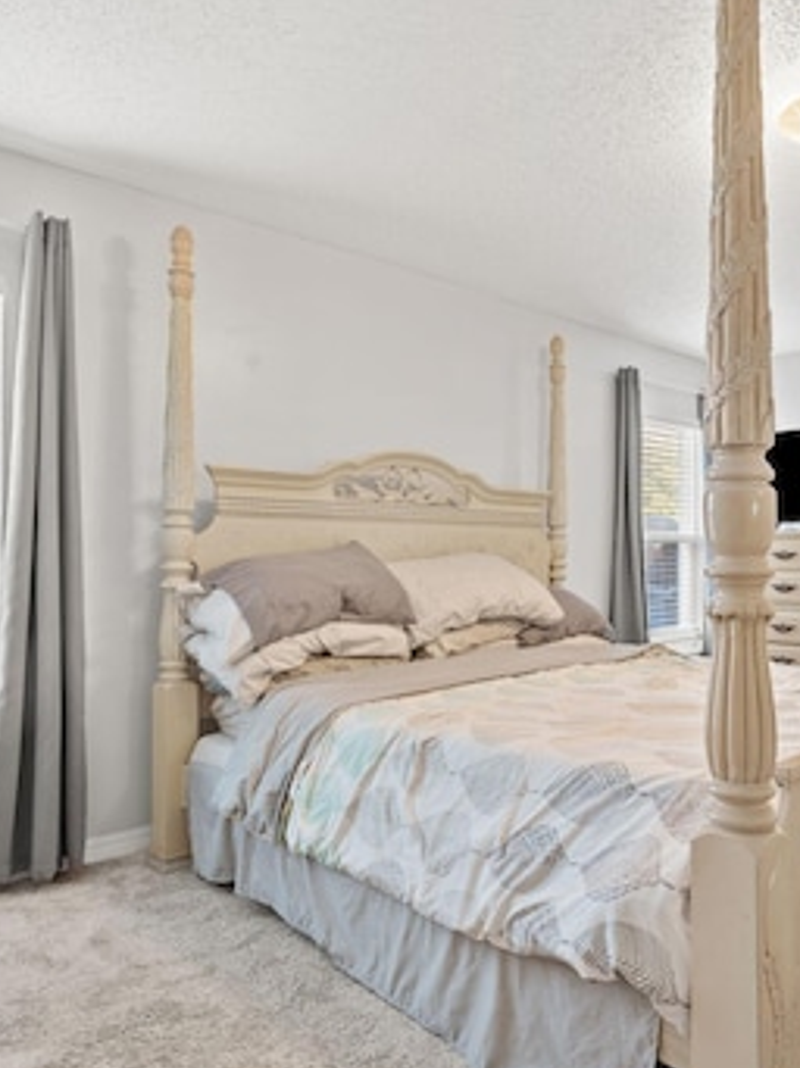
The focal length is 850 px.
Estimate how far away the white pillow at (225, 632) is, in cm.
277.0
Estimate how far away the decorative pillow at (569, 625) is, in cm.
360.6
